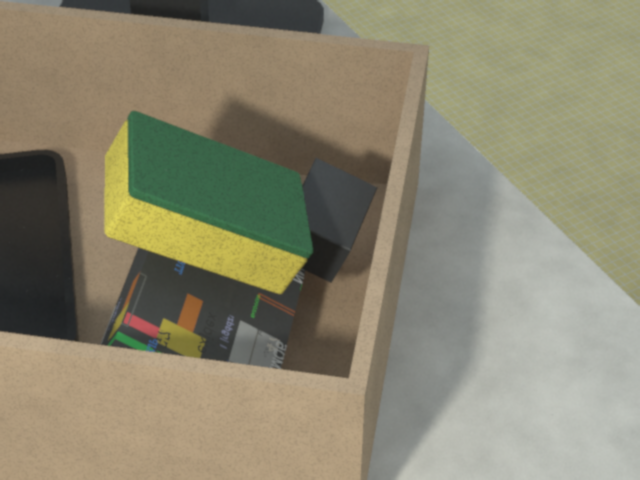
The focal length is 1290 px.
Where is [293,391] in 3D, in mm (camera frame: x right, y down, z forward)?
(-13, 75, 641)

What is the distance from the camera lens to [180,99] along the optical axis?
90.3cm

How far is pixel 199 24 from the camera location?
864 millimetres

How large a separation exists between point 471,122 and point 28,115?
1.634m

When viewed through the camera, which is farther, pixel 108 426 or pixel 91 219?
pixel 91 219

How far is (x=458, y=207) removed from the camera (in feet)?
2.994

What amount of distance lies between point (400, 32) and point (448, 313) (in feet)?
6.321

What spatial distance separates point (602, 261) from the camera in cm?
221.3

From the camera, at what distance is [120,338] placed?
0.708 m

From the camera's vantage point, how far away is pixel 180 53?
876 millimetres

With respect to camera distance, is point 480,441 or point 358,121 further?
point 358,121

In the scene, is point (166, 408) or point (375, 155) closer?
point (166, 408)

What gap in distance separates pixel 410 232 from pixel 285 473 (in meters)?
0.255

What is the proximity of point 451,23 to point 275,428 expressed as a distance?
215.7cm

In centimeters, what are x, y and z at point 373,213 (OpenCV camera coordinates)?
(3.7, -1.9, 90.3)

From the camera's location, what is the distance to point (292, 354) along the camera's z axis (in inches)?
31.81

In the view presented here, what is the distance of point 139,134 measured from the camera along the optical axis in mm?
714
